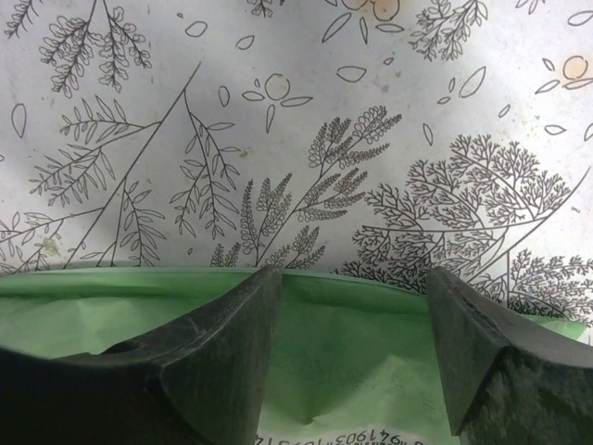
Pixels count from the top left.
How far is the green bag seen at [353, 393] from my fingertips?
I estimate 4.9 cm.
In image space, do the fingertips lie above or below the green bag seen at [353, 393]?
In the picture, the fingertips are above the green bag seen at [353, 393].
